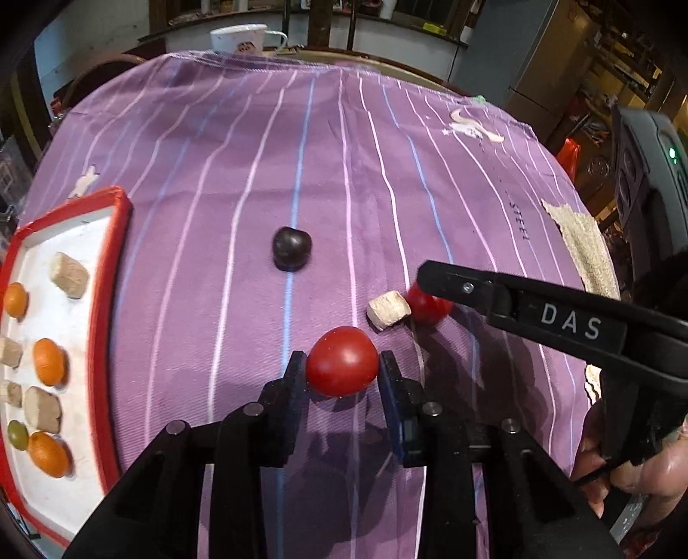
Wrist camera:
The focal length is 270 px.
Distance of the cork block @ (x=389, y=314) from the lens? 156 mm.
Report the depth value at the dark plum @ (x=292, y=248). 167 mm.
how far away is the red tomato @ (x=341, y=361) from the camera in this shot 107 mm.
Could you estimate how far the purple striped cloth @ (x=300, y=150) is from the camera? 237 mm.
How far into the scene is the red-rimmed white tray @ (x=118, y=239), counting from the camera? 148 mm.
Estimate how far the purple striped cloth @ (x=300, y=150) lies from the cork block @ (x=389, y=314) in the physical scene. 188 mm.
Depth to point (x=148, y=453), please. 49 mm.
